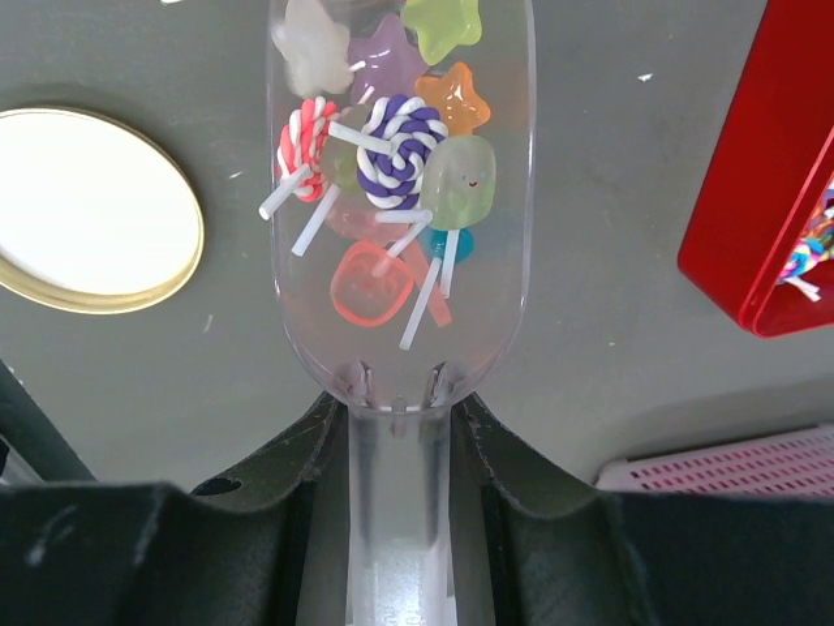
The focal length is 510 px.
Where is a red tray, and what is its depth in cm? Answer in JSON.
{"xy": [772, 168], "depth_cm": 22.4}
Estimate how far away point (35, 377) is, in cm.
24.1
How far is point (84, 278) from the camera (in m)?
0.212
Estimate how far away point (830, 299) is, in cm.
28.0
